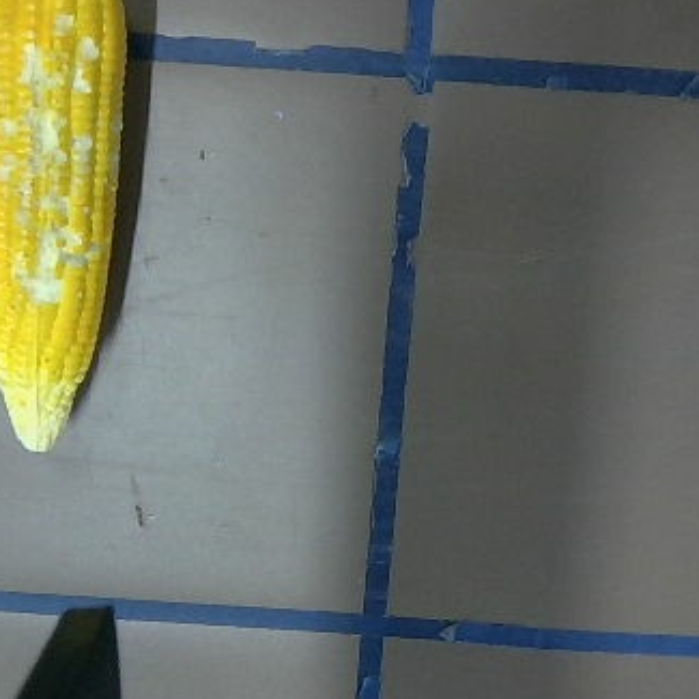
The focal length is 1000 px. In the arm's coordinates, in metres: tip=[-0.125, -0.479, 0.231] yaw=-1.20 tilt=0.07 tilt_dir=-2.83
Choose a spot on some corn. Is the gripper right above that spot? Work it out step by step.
Corn: at (52, 22)
Spot straight below the gripper: (374, 302)
Error right in the image ≈ -0.105 m
Error up in the image ≈ 0.107 m
Image right, in the arm's axes = (cos(yaw), sin(yaw)) = (cos(-1.20), sin(-1.20)) = (0.362, -0.932)
Image up, in the arm's axes = (-sin(yaw), cos(yaw)) = (0.932, 0.362)
Move = error right × image right + error up × image up = -0.105 × (0.362, -0.932) + 0.107 × (0.932, 0.362) = (0.062, 0.137) m
Goal = tip + move = (-0.125, -0.479) + (0.062, 0.137) = (-0.063, -0.342) m
Length of the move = √(0.062² + 0.137²) = 0.150 m
Lined up (within 0.02 m)? 0.150 ≥ 0.02, so no
